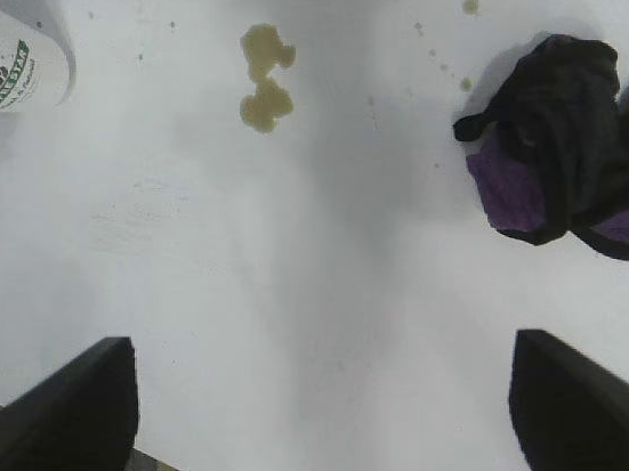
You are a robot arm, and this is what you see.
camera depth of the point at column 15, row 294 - 20 in.
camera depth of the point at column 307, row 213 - 14 in.
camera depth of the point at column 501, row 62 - 11 in.
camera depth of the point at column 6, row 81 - 14 in.
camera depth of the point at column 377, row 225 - 13 in.
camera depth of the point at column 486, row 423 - 13 in.
